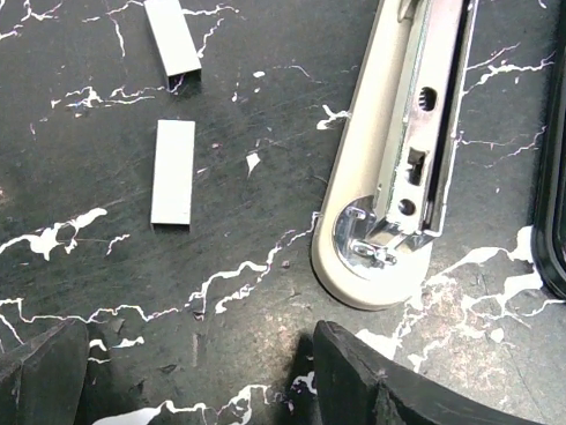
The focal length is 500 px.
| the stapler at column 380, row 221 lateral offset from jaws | Right by 5.2 cm. |
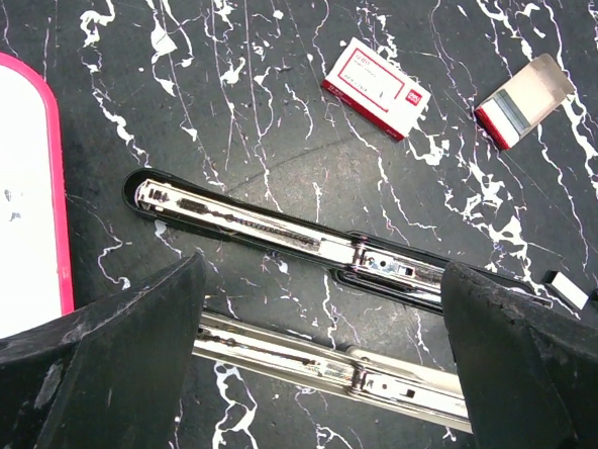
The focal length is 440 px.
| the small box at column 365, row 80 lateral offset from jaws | Right by 2.9 cm. |
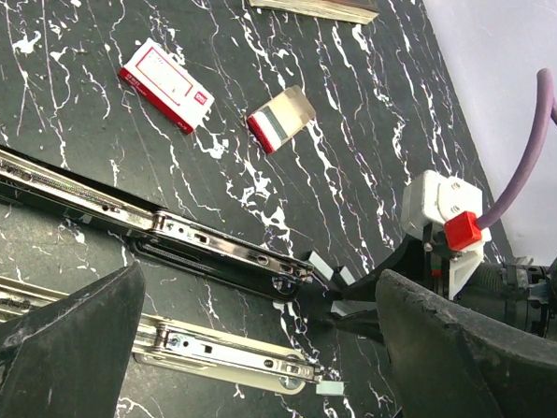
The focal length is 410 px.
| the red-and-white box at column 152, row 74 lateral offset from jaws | Left by 8.1 cm. |
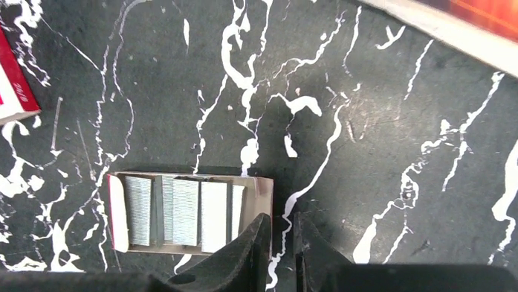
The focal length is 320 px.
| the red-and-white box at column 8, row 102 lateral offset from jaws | Left by 12.0 cm. |
